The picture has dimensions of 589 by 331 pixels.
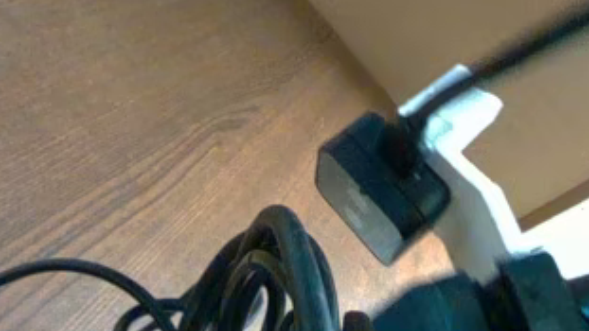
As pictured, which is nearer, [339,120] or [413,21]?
[339,120]

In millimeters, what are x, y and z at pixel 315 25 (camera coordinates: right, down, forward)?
(31, -201, 869)

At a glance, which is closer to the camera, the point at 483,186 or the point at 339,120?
the point at 483,186

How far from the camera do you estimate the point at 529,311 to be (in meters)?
0.141

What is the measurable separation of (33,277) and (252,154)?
0.254m

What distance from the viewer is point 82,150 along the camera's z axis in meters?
0.401

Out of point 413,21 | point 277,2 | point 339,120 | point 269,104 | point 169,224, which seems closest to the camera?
point 169,224

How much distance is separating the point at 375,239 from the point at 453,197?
3.1cm

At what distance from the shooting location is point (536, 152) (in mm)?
888

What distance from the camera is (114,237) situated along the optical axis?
381mm

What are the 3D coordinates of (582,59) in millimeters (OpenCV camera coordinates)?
(401, -147, 818)

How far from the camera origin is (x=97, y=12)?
49.9 cm

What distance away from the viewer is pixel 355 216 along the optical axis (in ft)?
0.675

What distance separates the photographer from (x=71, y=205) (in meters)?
0.369

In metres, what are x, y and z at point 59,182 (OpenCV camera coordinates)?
(-0.137, 0.009, 0.373)

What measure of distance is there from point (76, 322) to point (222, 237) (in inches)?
5.59

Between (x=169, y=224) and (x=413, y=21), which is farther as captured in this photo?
(x=413, y=21)

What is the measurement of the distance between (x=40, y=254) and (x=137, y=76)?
0.191 m

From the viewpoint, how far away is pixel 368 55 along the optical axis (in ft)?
3.025

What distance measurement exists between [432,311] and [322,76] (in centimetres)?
65.1

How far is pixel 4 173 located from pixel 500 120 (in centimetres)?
71.4

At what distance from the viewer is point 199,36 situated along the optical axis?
1.972 ft

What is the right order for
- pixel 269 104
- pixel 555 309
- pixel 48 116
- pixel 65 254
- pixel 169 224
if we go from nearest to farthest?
pixel 555 309
pixel 65 254
pixel 48 116
pixel 169 224
pixel 269 104
